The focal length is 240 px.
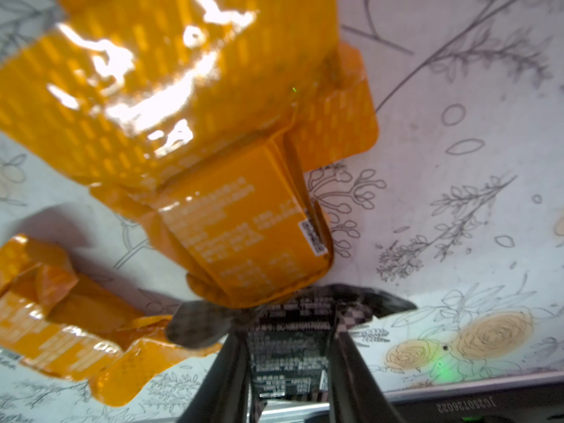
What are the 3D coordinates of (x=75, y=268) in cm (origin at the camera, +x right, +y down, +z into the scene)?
(-7.2, 1.8, 8.4)

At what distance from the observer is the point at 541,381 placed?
0.548 feet

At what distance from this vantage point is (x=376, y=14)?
0.053 meters

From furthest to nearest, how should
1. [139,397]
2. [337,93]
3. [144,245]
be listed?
[139,397] > [144,245] > [337,93]

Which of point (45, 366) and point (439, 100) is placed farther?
point (45, 366)

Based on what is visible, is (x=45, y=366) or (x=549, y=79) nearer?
(x=549, y=79)

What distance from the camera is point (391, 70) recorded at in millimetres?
59

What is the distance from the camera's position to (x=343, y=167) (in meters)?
0.072

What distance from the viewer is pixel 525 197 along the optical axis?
8.1 centimetres

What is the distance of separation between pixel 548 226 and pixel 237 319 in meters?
0.120

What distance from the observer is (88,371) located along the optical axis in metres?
0.092

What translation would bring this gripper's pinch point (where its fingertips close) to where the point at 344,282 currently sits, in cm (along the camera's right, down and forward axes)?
(2.3, -2.2, 0.1)

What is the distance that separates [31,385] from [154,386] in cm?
5.6

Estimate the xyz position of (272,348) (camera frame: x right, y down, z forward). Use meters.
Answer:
(-0.003, 0.041, 0.078)

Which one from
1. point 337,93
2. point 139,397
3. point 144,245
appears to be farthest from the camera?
point 139,397

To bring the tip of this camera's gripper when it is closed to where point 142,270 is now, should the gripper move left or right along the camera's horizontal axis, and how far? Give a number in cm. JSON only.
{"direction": "left", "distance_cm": 5.2}

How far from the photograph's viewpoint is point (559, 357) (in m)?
0.137

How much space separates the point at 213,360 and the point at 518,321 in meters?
0.153

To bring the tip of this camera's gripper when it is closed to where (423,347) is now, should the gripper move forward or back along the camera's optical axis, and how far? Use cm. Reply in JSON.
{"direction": "forward", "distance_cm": 2.8}

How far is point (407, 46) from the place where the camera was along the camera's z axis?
5.7 centimetres

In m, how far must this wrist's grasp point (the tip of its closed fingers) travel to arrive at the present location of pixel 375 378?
0.077

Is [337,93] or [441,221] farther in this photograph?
[441,221]

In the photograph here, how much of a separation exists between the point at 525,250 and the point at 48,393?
22.9 cm

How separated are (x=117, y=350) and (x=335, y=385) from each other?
0.077 meters

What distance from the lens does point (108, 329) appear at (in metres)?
0.086

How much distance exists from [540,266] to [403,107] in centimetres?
9.7

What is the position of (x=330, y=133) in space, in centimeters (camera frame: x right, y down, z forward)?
(1.3, -2.0, 6.3)
